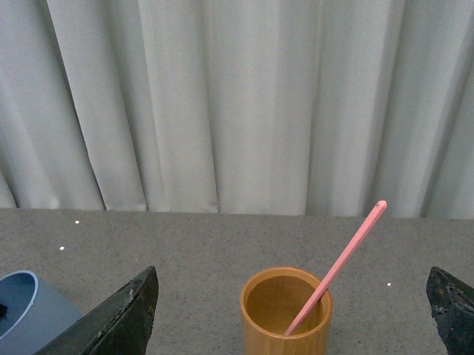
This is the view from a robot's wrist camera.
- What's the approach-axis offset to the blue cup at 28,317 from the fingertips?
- Still 5.5 in.
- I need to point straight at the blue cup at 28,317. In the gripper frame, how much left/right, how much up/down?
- It's 9.1 in left and 7.3 in down in the gripper's frame.
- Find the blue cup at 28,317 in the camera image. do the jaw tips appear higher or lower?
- The jaw tips are higher in the camera image.
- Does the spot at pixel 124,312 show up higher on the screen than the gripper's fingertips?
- No.
